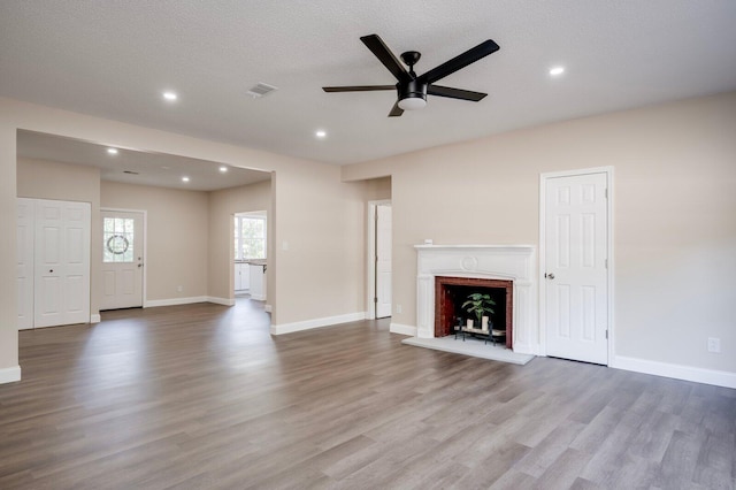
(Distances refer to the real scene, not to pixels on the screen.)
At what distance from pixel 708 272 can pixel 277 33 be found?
168 inches

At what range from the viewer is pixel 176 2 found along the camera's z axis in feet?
7.74

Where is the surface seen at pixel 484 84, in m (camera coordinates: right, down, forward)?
(1.03, -1.41, 3.51)

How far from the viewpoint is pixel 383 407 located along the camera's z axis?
3.19 m

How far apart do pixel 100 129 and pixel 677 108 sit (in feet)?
19.6

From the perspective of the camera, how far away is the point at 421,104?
285 centimetres

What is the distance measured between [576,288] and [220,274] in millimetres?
7574

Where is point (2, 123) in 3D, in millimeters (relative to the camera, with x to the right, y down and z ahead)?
(-3464, -1151, 3789)

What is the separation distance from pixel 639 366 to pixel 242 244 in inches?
372

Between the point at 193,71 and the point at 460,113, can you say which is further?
the point at 460,113

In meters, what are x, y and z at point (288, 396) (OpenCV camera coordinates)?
(-0.69, 1.30, 3.44)

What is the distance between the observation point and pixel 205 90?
3.64 metres

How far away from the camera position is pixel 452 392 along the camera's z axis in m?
3.51

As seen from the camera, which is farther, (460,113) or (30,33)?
(460,113)

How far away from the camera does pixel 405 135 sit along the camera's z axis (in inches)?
200

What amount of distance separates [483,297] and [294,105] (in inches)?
131

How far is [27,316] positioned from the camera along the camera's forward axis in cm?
631

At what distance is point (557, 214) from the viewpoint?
4586mm

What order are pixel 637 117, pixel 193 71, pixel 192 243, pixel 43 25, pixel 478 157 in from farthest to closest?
pixel 192 243
pixel 478 157
pixel 637 117
pixel 193 71
pixel 43 25

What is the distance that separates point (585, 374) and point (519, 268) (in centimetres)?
133

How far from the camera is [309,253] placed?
649 cm

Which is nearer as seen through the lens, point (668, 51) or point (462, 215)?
point (668, 51)

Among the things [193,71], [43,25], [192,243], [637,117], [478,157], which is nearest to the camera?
[43,25]
